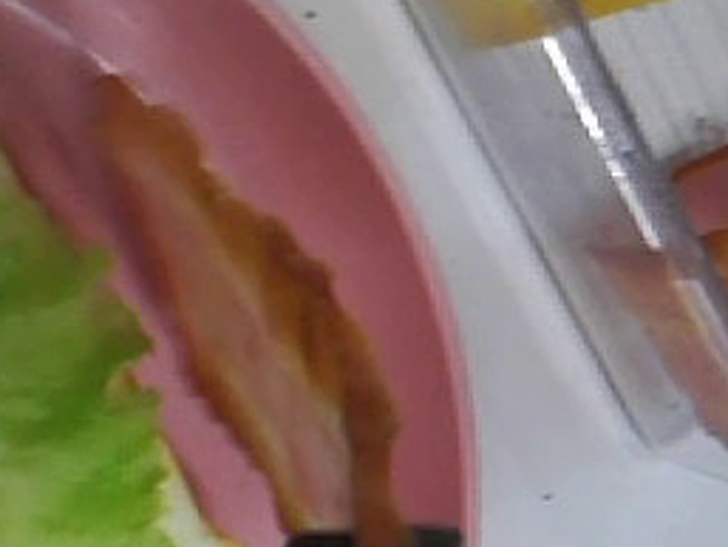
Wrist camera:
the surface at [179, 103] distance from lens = 22.1 cm
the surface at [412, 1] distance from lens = 25.4 cm
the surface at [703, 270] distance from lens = 22.2 cm
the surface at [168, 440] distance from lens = 21.5 cm
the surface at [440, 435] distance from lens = 22.8 cm
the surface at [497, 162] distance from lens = 26.2 cm
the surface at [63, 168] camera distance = 20.6 cm
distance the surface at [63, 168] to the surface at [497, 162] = 8.9 cm
